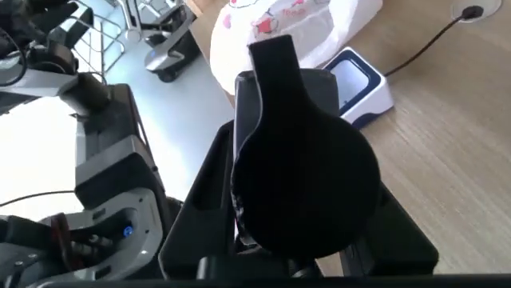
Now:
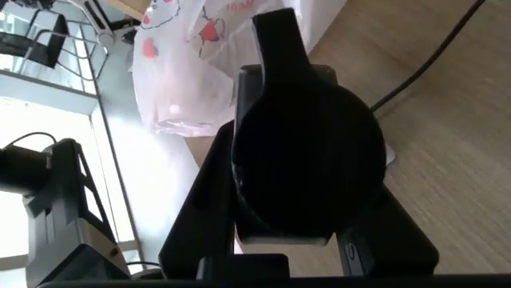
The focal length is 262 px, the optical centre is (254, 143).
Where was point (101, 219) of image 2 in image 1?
[147, 145]
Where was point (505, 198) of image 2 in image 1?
[455, 125]
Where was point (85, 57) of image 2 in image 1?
[99, 51]
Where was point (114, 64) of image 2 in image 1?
[128, 62]
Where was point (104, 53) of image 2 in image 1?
[120, 51]
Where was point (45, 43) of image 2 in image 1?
[66, 29]
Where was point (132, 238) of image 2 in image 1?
hidden
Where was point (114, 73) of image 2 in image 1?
[125, 70]
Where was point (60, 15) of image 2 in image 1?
[89, 8]
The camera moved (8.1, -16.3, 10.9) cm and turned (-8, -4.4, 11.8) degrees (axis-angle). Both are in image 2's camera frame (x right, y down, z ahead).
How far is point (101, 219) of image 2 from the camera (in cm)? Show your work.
Match in image 1: (147, 145)
Lens distortion: small
Corrected for the turn = (147, 145) rotated by (8, 4.4, -11.8) degrees = (168, 128)
Disparity in y = 128 - 219 = -91 px
Pixels from centre = 128 - 143 = -15 px
Depth = (focal length × move down - pixels from centre × move ahead) / disparity = (262 × (-16.3) - (-15) × 10.9) / (-91) = (-4270.6 - (-163.5)) / (-91) = -4107.1 / (-91) = 45.1 cm
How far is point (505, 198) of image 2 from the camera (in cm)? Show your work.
Match in image 1: (455, 125)
Lens distortion: small
Corrected for the turn = (455, 125) rotated by (8, 4.4, -11.8) degrees = (483, 38)
Disparity in y = 38 - 198 = -160 px
Pixels from centre = 38 - 143 = -105 px
Depth = (focal length × move down - pixels from centre × move ahead) / disparity = (262 × (-16.3) - (-105) × 10.9) / (-160) = (-4270.6 - (-1144.5)) / (-160) = -3126.1 / (-160) = 19.5 cm
